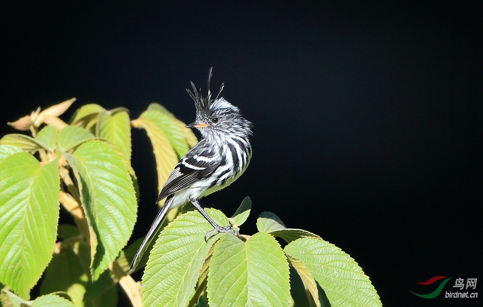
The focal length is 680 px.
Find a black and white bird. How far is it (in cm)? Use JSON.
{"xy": [205, 161], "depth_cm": 43.6}
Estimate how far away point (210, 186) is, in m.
0.429
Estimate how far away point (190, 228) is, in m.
0.306
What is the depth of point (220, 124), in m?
0.477
